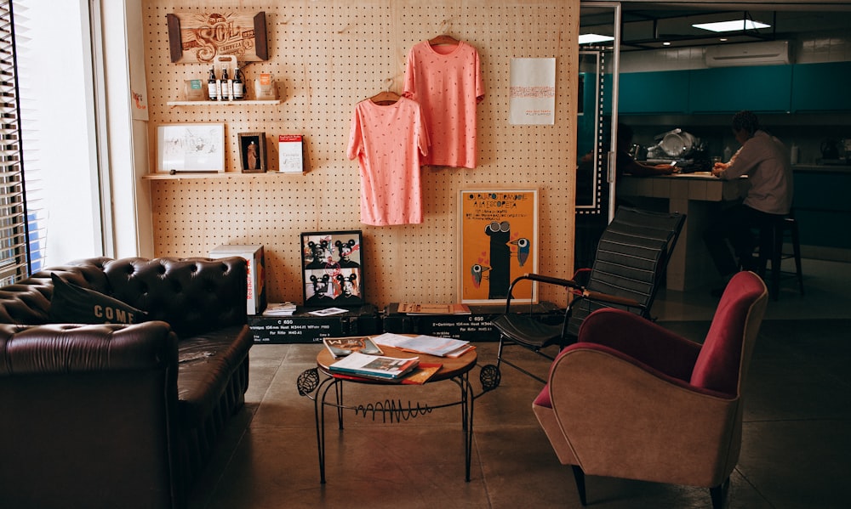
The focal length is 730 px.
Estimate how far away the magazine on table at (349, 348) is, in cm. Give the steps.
Edge pixels: (325, 347), (378, 346)
True span ≈ 24.9 cm
Span in the image = sqrt((378 - 325)^2 + (347 - 346)^2) = 53 px
Distance from the camera = focal length * true span / span in the image = 730 * 24.9 / 53 = 343.0 cm
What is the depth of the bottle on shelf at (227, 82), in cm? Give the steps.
Edge pixels: (226, 68), (227, 100)
True span ≈ 23.2 cm
Span in the image = sqrt((227 - 226)^2 + (100 - 68)^2) = 32 px
Distance from the camera = focal length * true span / span in the image = 730 * 23.2 / 32 = 529.2 cm
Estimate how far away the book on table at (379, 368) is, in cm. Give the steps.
Edge pixels: (332, 363), (412, 369)
True span ≈ 33.8 cm
Span in the image = sqrt((412 - 332)^2 + (369 - 363)^2) = 80 px
Distance from the camera = focal length * true span / span in the image = 730 * 33.8 / 80 = 308.4 cm
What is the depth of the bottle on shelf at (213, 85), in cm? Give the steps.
Edge pixels: (212, 66), (214, 101)
True span ≈ 24.7 cm
Span in the image = sqrt((214 - 212)^2 + (101 - 66)^2) = 35 px
Distance from the camera = focal length * true span / span in the image = 730 * 24.7 / 35 = 515.2 cm
